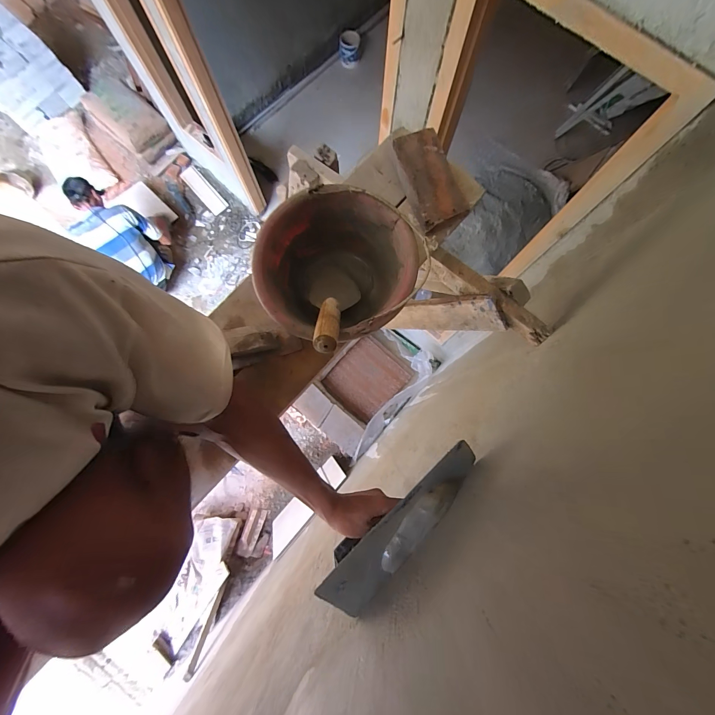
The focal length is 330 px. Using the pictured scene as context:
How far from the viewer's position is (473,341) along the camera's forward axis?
5.884 feet

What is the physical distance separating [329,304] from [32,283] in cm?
34.3

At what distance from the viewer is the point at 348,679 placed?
0.387m

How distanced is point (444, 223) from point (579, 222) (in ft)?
1.544

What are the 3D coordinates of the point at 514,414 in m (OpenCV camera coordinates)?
(0.266, 0.097, 0.557)

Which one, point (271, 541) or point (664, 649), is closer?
point (664, 649)

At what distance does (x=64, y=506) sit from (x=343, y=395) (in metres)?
2.295

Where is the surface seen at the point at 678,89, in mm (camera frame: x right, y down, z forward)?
(577, -483, 592)

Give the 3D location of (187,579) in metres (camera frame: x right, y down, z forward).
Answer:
(-1.167, 1.527, 2.262)

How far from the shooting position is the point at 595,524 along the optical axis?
25.2 cm

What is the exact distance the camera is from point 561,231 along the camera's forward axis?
93.0 cm

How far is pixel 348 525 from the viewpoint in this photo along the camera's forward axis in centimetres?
48.5

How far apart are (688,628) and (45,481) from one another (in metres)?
0.381

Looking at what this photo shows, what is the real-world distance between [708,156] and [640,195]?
13.1 centimetres

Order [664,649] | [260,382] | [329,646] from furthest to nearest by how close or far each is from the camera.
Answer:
[260,382] → [329,646] → [664,649]

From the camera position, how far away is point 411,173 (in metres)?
0.658

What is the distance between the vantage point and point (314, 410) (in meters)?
2.404

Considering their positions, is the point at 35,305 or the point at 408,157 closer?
the point at 35,305

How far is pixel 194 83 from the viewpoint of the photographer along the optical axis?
1.945 meters

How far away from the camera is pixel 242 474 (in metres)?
2.501

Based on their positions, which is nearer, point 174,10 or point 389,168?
point 389,168

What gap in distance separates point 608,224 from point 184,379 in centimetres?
100.0

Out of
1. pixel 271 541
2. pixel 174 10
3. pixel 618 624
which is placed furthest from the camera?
pixel 271 541
